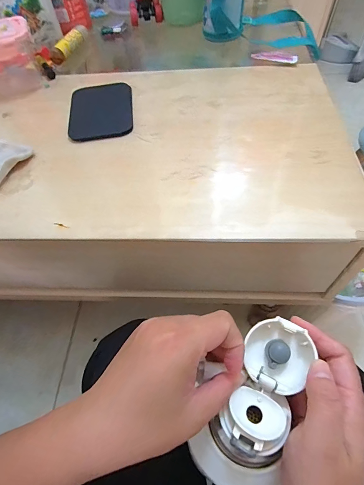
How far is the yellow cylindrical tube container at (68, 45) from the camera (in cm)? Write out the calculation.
Edge pixels: (85, 27), (52, 62)
Physical size ~ 11.1 cm
Apparent size = sqrt((85 - 52)**2 + (62 - 27)**2) = 48 px
Focal length ~ 290 px
Distance from the camera = focal length * physical size / apparent size = 290 * 11.1 / 48 = 67.1 cm
